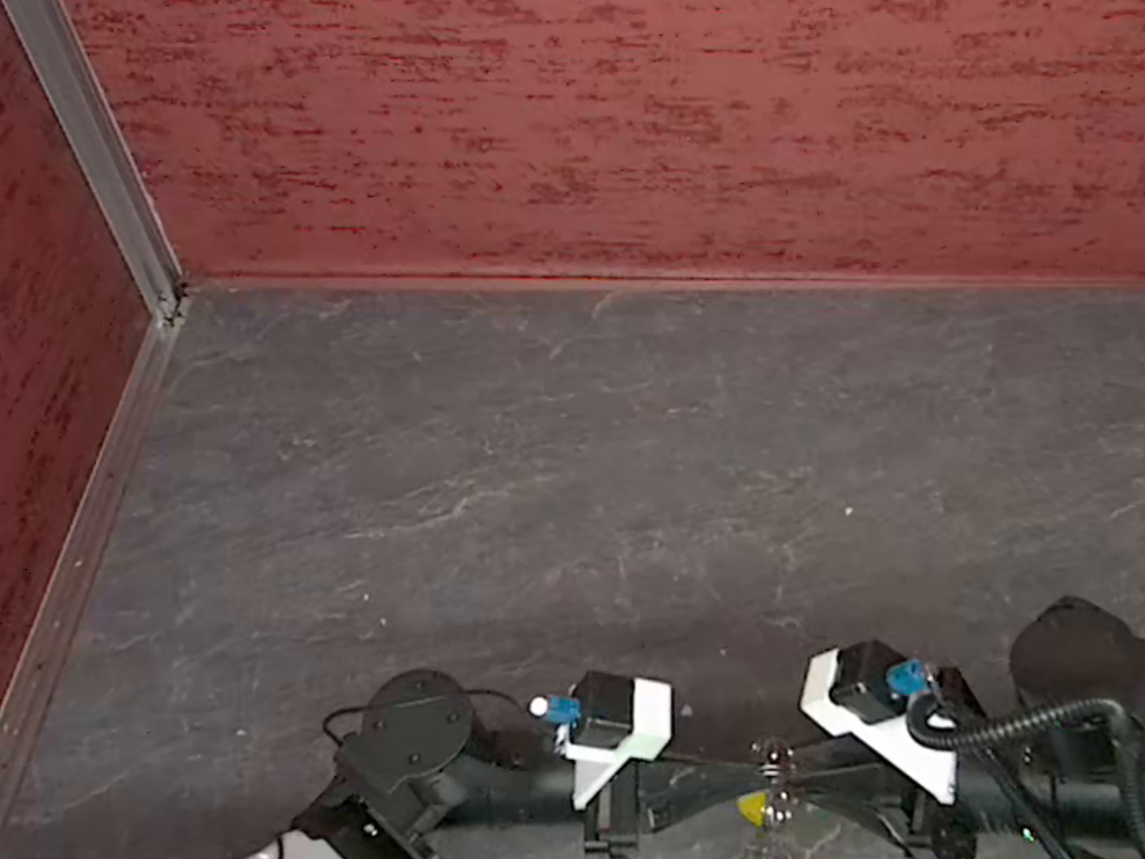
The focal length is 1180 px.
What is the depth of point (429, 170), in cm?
115.6
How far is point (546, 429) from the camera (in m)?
1.121
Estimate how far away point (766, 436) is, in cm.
112.7
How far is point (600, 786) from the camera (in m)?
0.627
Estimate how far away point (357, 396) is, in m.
1.144
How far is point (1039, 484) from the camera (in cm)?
108.8
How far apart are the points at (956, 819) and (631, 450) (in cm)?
56.6
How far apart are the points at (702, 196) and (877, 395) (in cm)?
26.3
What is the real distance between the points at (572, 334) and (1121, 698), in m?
0.798
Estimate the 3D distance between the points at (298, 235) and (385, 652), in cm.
48.5
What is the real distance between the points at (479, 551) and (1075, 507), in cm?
53.9
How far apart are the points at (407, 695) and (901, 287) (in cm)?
78.7
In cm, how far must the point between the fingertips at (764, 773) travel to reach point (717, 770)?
3.2
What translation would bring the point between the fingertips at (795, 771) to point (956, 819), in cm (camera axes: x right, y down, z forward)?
7.4, 0.0, -7.7
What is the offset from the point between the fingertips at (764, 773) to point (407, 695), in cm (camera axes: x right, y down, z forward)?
-19.0, -6.1, -6.4
